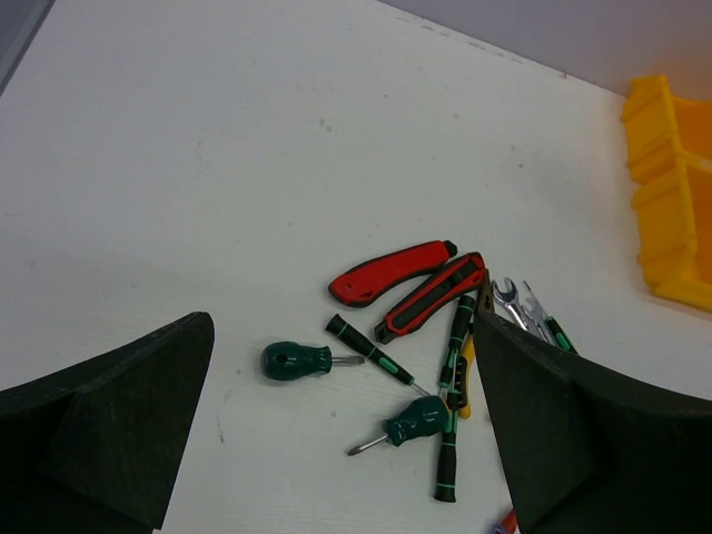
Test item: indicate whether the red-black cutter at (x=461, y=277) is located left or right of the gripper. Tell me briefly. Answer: My answer: right.
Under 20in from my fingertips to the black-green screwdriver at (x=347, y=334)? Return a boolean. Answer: true
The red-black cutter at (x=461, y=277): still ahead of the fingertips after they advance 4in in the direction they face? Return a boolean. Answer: true
